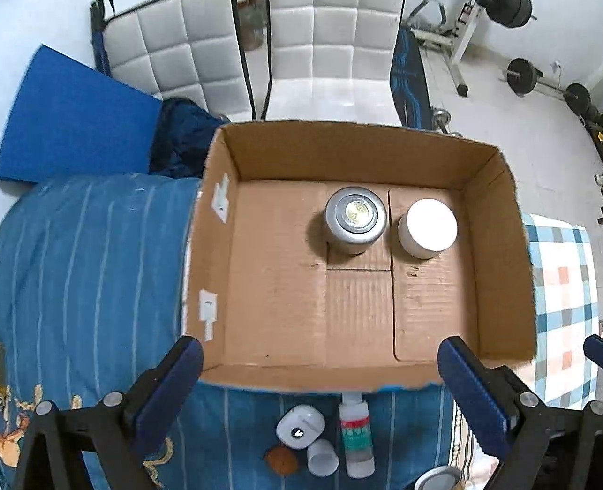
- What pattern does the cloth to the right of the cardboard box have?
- It has a checked pattern.
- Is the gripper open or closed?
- The gripper is open, with its fingers spread wide apart.
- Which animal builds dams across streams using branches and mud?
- A beaver
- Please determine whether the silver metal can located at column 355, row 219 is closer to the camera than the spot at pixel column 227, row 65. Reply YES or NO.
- YES
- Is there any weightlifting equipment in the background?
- Yes, there are weights on the floor in the background.
